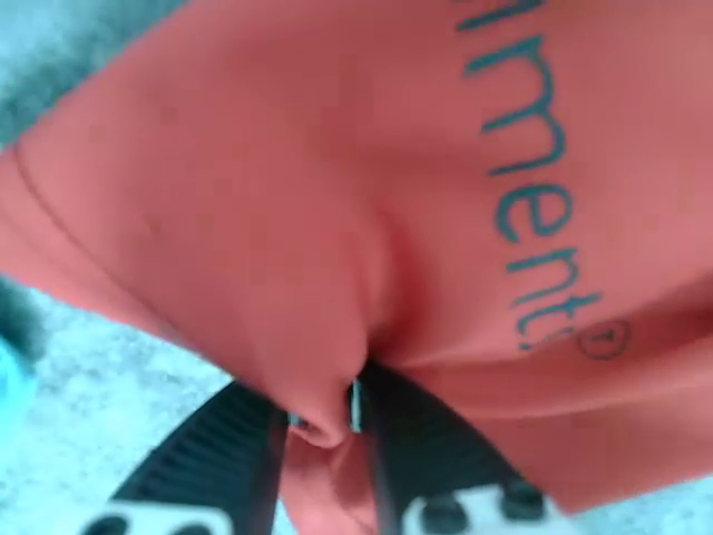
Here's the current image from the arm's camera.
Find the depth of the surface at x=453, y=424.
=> Approximately 0.092 meters.
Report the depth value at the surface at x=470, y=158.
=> Approximately 0.097 meters.
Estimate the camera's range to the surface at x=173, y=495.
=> Approximately 0.078 meters.
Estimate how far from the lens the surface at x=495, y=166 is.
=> Approximately 0.097 meters.
